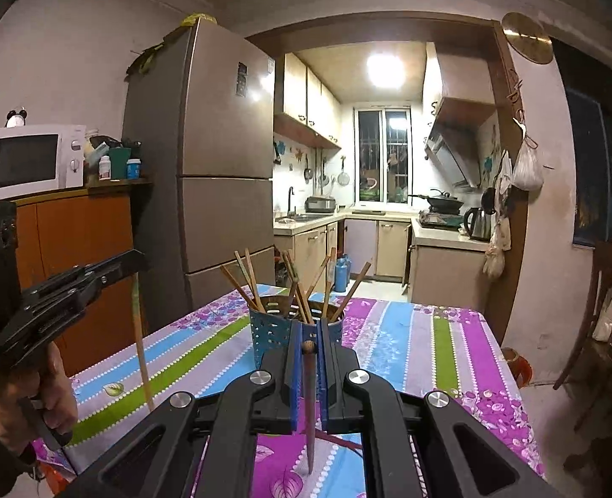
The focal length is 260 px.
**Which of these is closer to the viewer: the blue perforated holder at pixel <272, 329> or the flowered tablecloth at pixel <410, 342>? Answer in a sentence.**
In this photo, of the blue perforated holder at pixel <272, 329> and the flowered tablecloth at pixel <410, 342>, the one closer to the camera is the blue perforated holder.

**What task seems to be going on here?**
Chopsticks seem to be being moved into or out of a holder on the table using hand-held grippers.

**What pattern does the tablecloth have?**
It has colourful stripes in purple, blue, green and white, with flowers and leaves printed on it.

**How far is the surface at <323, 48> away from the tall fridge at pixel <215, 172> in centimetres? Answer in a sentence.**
As the crow flies, the surface at <323, 48> to the tall fridge at pixel <215, 172> is 173.2 cm.

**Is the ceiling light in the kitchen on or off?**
On

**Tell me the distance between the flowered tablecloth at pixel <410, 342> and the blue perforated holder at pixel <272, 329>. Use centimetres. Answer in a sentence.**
The distance separating the flowered tablecloth at pixel <410, 342> and the blue perforated holder at pixel <272, 329> is roughly 32.0 cm.

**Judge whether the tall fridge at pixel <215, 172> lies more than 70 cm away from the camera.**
Yep

